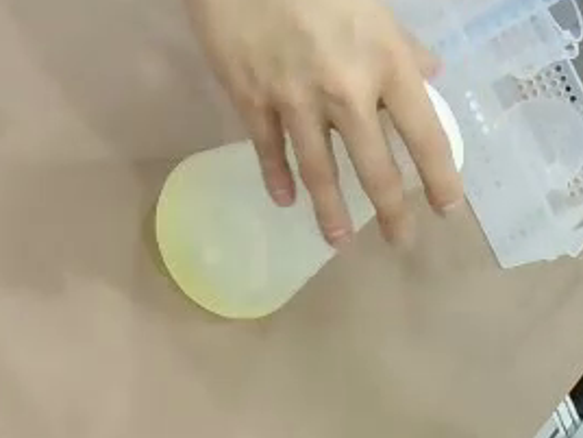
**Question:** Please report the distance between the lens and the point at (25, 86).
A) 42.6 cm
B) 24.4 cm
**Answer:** A) 42.6 cm

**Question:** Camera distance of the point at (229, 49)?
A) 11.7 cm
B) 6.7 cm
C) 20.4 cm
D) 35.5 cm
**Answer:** D) 35.5 cm

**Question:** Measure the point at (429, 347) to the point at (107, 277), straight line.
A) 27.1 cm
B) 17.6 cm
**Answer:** A) 27.1 cm

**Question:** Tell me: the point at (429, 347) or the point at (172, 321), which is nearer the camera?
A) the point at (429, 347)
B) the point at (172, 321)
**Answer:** B) the point at (172, 321)

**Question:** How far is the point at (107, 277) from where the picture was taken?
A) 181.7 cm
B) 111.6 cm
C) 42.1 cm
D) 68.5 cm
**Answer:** C) 42.1 cm

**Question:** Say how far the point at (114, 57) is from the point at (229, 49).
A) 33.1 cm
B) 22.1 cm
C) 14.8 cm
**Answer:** C) 14.8 cm

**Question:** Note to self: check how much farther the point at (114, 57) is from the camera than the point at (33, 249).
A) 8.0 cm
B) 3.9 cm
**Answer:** A) 8.0 cm

